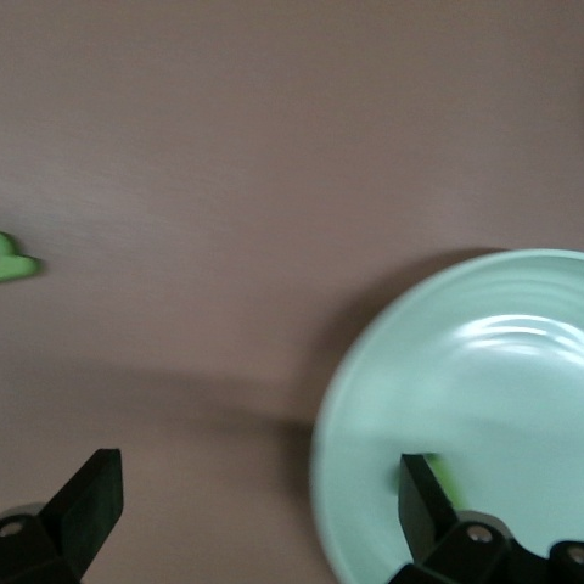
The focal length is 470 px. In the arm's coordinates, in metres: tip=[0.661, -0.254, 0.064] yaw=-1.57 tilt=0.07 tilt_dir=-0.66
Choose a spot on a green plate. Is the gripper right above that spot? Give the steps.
Green plate: at (523, 365)
Going straight down, the gripper lands at: (264, 420)
Error right in the picture ≈ 0.126 m
Error up in the picture ≈ 0.024 m
Picture right, in the arm's axes = (cos(yaw), sin(yaw)) = (cos(-1.57), sin(-1.57)) = (0.001, -1.000)
Picture up, in the arm's axes = (-sin(yaw), cos(yaw)) = (1.000, 0.001)
Move = error right · picture right + error up · picture up = 0.126 · (0.001, -1.000) + 0.024 · (1.000, 0.001) = (0.024, -0.126) m
New position = tip + move = (0.661, -0.254) + (0.024, -0.126) = (0.685, -0.380) m
Length of the move = √(0.024² + (-0.126)²) = 0.128 m
Lined up (within 0.02 m)? 0.128 ≥ 0.02, so no
